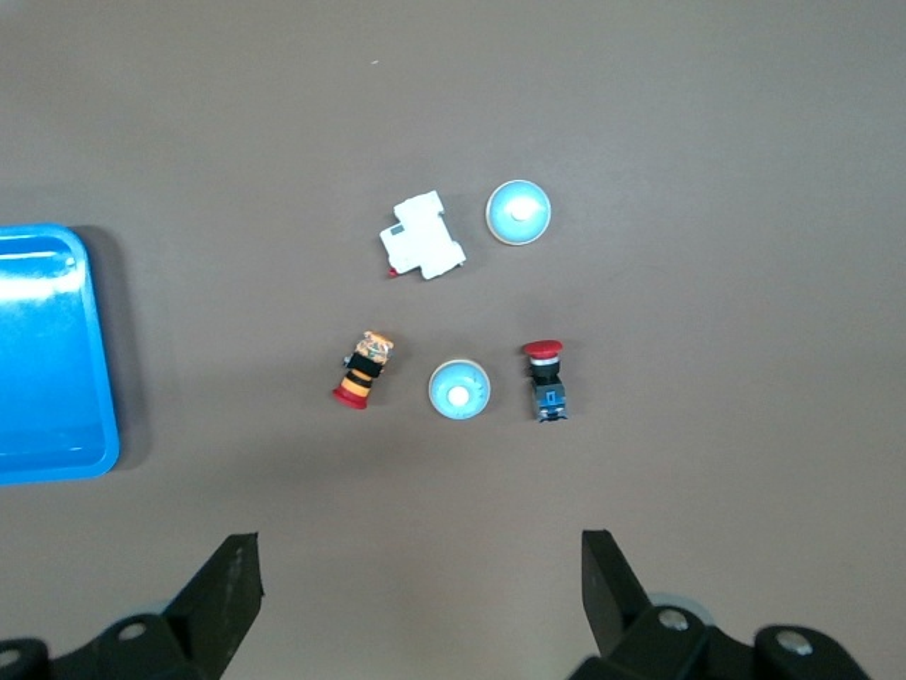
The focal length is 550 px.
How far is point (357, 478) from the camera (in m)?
0.60
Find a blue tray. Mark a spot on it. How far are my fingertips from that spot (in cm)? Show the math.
Where the fingertips would meet: pixel (420, 541), depth ≈ 16.4 cm
Blue tray: pixel (58, 424), depth ≈ 59.2 cm
Forward = object depth - fingertip depth = 59.2 - 16.4 = 42.8 cm
Right of the fingertips ≈ -42.3 cm
Down from the fingertips ≈ 3.0 cm
Straight-line distance = √(forward² + right² + down²) = √(42.8² + (-42.3)² + 3.0²) = 60.3 cm
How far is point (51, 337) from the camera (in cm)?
57.9
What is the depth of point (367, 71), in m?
0.54
